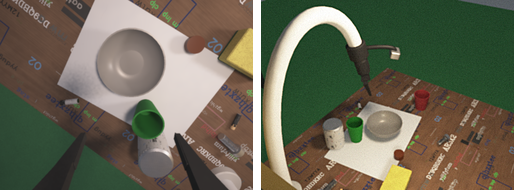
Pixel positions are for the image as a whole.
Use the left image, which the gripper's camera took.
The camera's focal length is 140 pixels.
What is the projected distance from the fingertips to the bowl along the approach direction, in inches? 9.3 inches
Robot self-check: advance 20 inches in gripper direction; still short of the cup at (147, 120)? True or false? false
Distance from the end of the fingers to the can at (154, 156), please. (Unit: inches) 7.3 inches
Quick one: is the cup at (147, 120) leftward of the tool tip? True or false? false
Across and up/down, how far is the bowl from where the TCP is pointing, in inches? right: 0.2 inches, up: 0.1 inches
